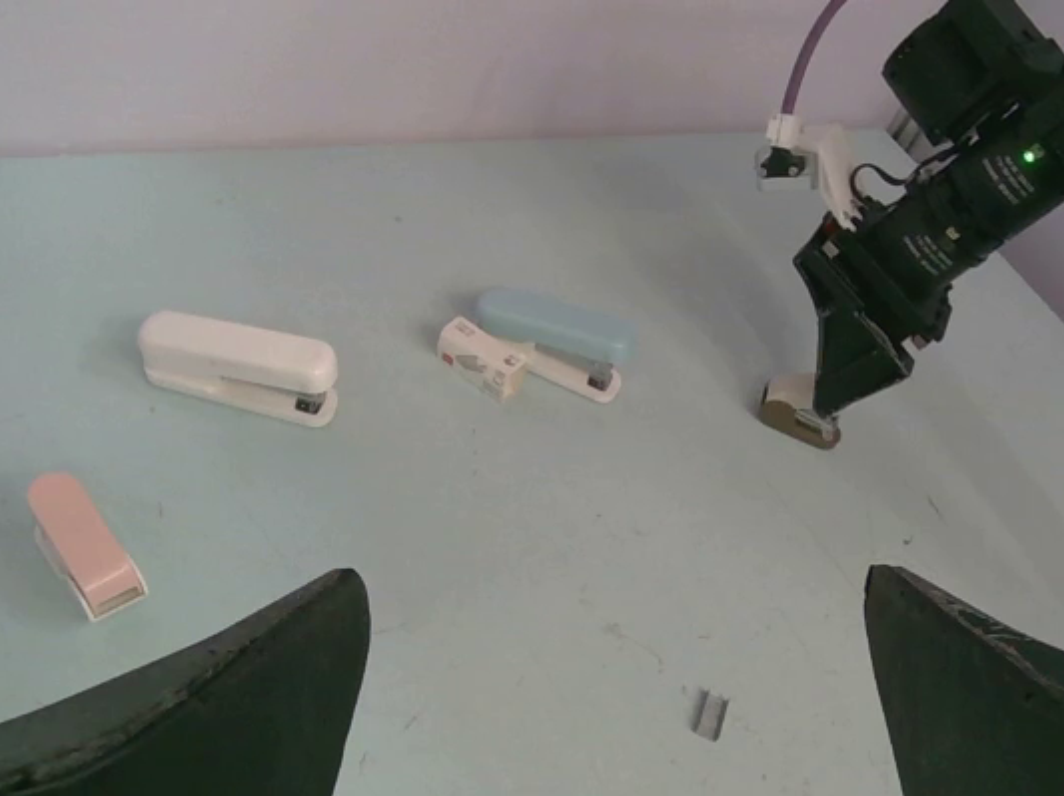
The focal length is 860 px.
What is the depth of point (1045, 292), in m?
0.902
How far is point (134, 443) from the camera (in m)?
0.459
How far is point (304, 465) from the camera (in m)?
0.484
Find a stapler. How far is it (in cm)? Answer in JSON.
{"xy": [262, 370], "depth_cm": 46.4}
